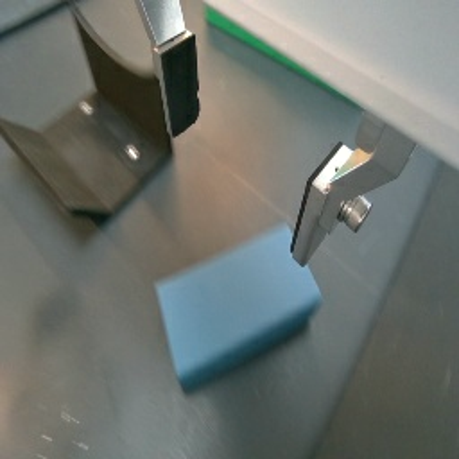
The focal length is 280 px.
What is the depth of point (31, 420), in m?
0.178
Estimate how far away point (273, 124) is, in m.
0.302
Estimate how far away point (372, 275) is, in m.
0.226
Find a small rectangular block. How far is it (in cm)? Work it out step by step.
Position in the image: (226, 309)
Opposite edges: (170, 338), (311, 272)
Size in the image = √((311 − 170)² + (338 − 272)²) = 156 px
Physical size ≈ 9.8 cm
Depth = focal length × physical size / size in the image = 280 × 9.8 / 156 = 17.6 cm
